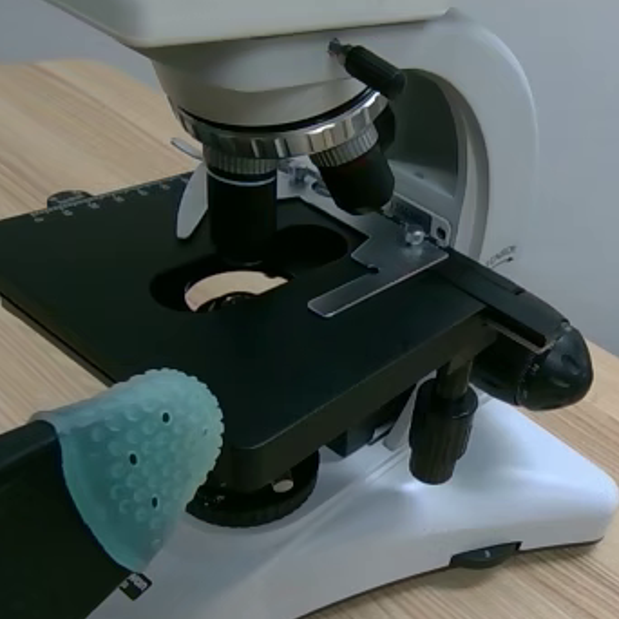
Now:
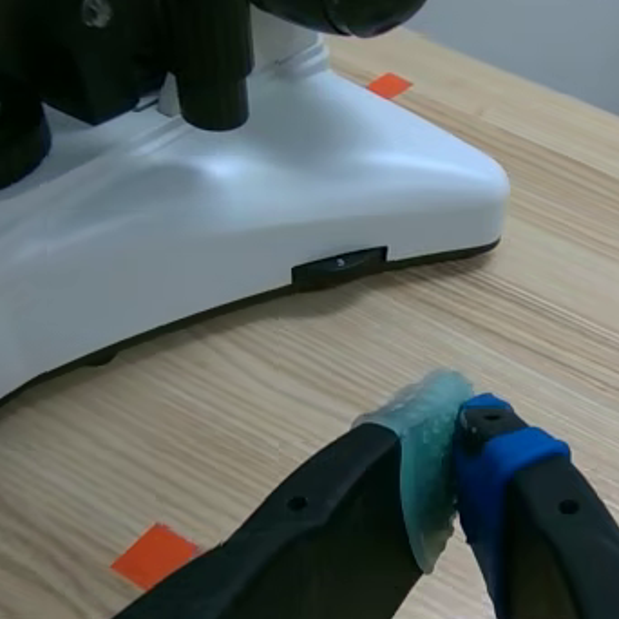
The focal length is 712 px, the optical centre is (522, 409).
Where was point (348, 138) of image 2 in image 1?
[502, 457]
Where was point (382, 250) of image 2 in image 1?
[517, 544]
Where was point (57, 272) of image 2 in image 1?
[305, 569]
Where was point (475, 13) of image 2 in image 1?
[583, 235]
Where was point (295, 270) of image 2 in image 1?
[453, 557]
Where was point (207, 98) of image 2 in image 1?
[429, 464]
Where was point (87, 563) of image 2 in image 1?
out of view
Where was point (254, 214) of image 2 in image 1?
[435, 523]
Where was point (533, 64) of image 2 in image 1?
out of view
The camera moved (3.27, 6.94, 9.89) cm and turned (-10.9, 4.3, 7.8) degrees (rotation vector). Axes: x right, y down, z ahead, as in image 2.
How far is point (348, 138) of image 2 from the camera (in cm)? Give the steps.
In image 1: (502, 457)
Lens distortion: small
Without the rotation = (502, 457) rotated by (10.9, -4.3, -7.8) degrees = (446, 327)
Disparity in y = 327 - 138 = 189 px
Pixels from centre = 327 - 409 = -82 px
Depth = (focal length · move down - pixels from centre · move ahead) / disparity = (712 · 6.94 - (-82) · 9.89) / 189 = (4941.28 - (-810.98)) / 189 = 5752.26 / 189 = 30.4 cm
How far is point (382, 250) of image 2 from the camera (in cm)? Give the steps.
In image 1: (517, 544)
Lens distortion: small
Without the rotation = (517, 544) rotated by (10.9, -4.3, -7.8) degrees = (473, 411)
Disparity in y = 411 - 250 = 161 px
Pixels from centre = 411 - 409 = 2 px
Depth = (focal length · move down - pixels from centre · move ahead) / disparity = (712 · 6.94 - 2 · 9.89) / 161 = (4941.28 - 19.78) / 161 = 4921.5 / 161 = 30.6 cm
